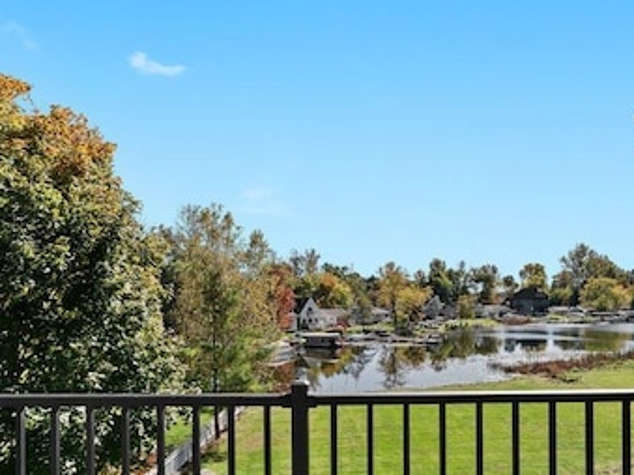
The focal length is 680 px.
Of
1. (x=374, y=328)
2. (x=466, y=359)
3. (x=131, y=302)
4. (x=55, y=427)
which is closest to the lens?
(x=55, y=427)

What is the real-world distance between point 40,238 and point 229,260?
23.2 feet

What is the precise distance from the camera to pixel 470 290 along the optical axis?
148 ft

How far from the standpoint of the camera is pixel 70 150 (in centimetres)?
760

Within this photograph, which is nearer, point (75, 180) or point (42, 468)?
point (42, 468)

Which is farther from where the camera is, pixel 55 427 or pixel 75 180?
pixel 75 180

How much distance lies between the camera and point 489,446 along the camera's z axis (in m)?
10.9

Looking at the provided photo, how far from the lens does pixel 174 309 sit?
45.1 ft

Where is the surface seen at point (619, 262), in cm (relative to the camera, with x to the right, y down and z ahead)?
(2075, 173, 4475)

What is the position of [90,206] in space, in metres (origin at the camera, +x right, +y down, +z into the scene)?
(-2.16, -0.28, 6.77)

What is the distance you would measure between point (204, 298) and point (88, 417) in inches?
454

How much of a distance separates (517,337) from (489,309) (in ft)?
34.4

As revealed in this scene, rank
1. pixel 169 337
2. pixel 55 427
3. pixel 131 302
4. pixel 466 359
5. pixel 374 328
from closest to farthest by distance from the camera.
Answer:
pixel 55 427 → pixel 131 302 → pixel 169 337 → pixel 466 359 → pixel 374 328

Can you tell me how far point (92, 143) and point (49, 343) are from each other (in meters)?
3.39

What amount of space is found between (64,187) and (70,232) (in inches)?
35.6

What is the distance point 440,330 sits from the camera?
1484 inches

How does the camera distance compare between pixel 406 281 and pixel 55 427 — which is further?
pixel 406 281

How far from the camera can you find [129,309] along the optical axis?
6920mm

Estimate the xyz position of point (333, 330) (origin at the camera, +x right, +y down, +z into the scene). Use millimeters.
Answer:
(935, 4971, 35763)

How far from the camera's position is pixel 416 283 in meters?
41.6

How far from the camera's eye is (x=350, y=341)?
3288cm

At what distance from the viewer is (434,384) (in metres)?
20.0

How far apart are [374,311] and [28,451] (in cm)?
3656
